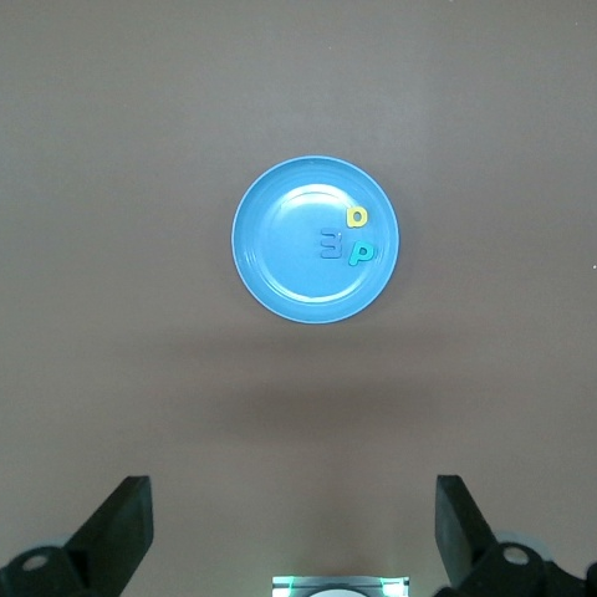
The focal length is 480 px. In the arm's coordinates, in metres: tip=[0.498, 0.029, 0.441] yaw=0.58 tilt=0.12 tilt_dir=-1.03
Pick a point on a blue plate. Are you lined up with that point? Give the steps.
Blue plate: pixel (315, 236)
Spot straight below the gripper: (319, 279)
Offset right in the image ~ -0.004 m
Offset up in the image ~ 0.052 m
Image right, in the arm's axes = (cos(yaw), sin(yaw)) = (cos(0.58), sin(0.58)) = (0.836, 0.548)
Image up, in the arm's axes = (-sin(yaw), cos(yaw)) = (-0.548, 0.836)
Move = offset right * image right + offset up * image up = -0.004 * (0.836, 0.548) + 0.052 * (-0.548, 0.836) = (-0.032, 0.041) m
Target = tip + move = (0.498, 0.029) + (-0.032, 0.041) = (0.466, 0.070) m
Length of the move = sqrt((-0.032)**2 + 0.041**2) = 0.052 m
Lined up (within 0.02 m)? 0.052 >= 0.02, so no
